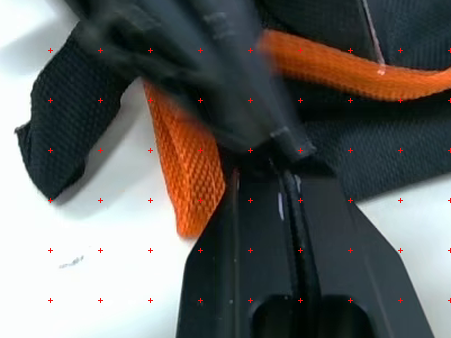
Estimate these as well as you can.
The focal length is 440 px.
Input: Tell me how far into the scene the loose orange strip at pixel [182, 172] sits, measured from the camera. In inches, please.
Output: 4in
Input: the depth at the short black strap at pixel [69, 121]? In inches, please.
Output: 4in
